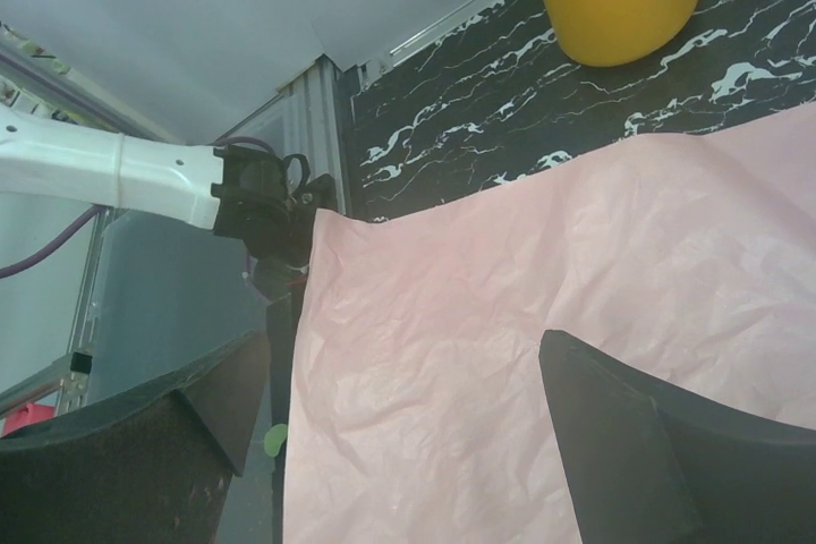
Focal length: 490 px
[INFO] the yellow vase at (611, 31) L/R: right
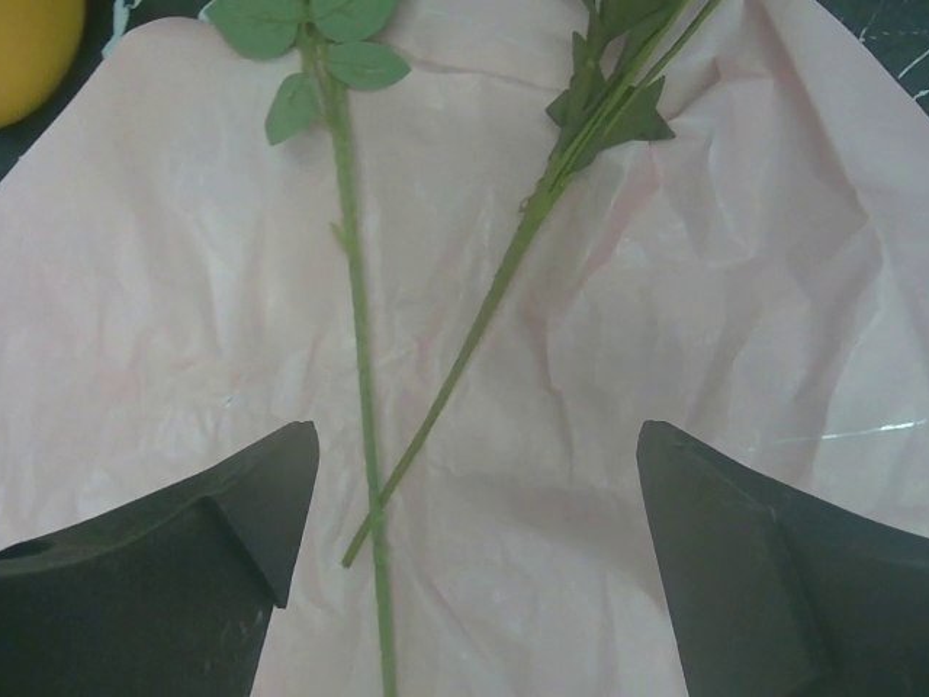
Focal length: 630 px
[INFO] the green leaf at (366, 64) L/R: left
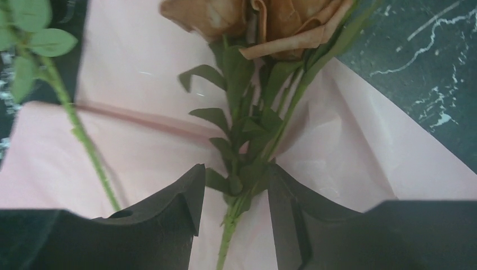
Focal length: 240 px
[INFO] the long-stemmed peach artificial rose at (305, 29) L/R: right
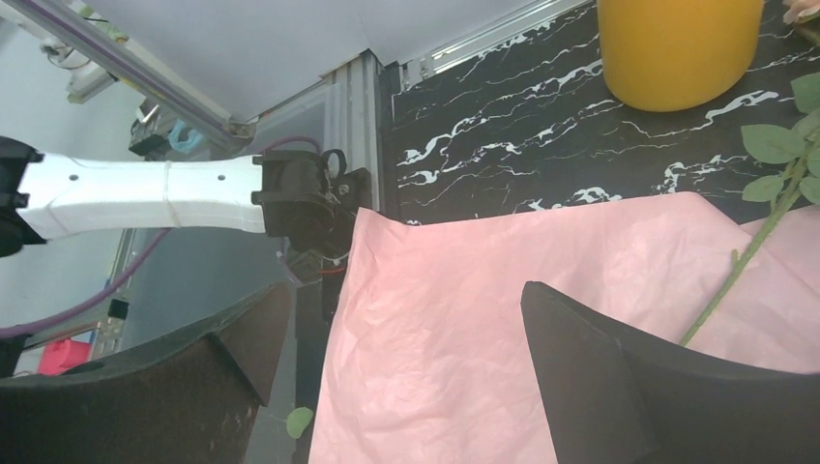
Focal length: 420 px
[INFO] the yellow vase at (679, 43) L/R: right
